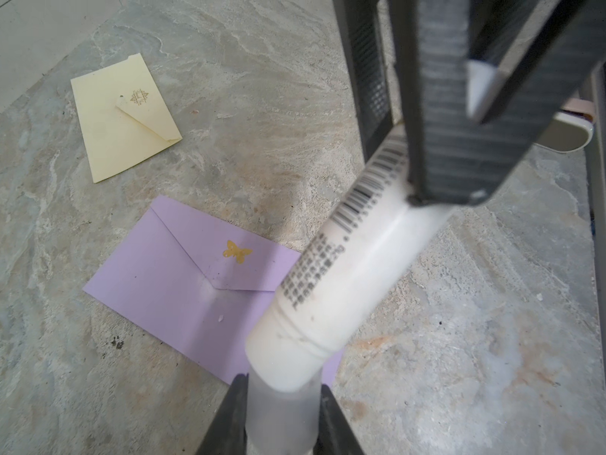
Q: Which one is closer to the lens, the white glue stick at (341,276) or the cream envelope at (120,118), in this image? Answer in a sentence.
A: That's the white glue stick.
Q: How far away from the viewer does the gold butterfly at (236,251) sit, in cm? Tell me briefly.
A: About 22.2 cm.
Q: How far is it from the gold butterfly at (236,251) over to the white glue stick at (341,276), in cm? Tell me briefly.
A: Somewhere around 17.3 cm.
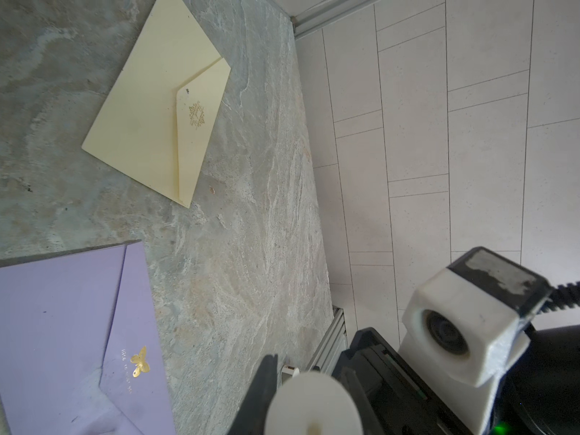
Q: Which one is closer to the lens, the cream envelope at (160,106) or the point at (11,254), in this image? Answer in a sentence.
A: That's the point at (11,254).
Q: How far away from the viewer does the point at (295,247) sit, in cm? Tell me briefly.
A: About 52.7 cm.
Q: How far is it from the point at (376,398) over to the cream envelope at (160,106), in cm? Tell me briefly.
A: Somewhere around 32.5 cm.
